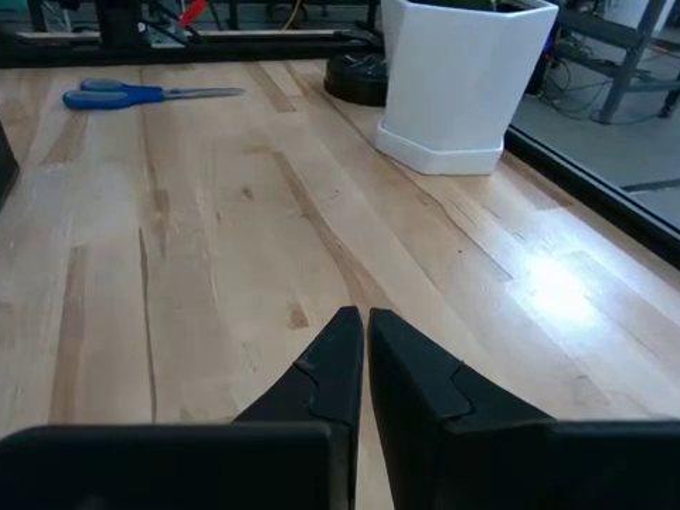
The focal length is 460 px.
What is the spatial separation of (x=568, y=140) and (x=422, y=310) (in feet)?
8.112

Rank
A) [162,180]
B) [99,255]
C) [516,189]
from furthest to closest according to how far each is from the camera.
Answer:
[516,189], [162,180], [99,255]

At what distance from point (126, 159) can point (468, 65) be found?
296 mm

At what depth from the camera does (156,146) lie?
1.387ft

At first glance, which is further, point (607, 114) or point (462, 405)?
point (607, 114)

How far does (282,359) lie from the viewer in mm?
238

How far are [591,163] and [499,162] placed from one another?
6.679ft

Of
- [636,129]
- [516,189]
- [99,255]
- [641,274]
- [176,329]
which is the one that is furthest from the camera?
[636,129]

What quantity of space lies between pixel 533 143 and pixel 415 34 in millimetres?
169

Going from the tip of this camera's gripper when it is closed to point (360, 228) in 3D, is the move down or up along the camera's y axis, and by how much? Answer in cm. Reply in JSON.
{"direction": "up", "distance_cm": 3.7}

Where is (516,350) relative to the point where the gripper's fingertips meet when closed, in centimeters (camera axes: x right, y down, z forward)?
(8.9, 3.5, 14.6)

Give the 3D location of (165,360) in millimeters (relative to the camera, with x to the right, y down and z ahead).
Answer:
(-89, 53, 231)

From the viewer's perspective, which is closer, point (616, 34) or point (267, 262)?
point (267, 262)

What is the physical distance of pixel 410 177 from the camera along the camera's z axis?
412mm

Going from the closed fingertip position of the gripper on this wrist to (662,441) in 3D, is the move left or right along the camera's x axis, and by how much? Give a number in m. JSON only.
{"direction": "right", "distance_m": 0.017}

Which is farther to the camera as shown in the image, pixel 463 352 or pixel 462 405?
pixel 463 352

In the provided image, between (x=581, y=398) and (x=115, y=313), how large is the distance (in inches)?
9.88

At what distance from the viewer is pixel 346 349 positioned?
0.268 feet

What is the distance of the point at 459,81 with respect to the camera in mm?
367

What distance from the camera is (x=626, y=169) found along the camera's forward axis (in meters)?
2.159

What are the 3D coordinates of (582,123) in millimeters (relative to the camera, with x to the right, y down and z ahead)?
(1361, -734, 2590)

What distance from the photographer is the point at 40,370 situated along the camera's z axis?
8.69 inches

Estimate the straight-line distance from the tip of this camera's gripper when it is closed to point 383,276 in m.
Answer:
0.190

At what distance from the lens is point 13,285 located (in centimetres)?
26.5

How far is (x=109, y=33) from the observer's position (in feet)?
1.975

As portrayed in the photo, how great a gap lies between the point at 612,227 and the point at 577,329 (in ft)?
0.464

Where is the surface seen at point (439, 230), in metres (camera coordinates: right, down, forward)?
(0.075, -0.019, 0.348)
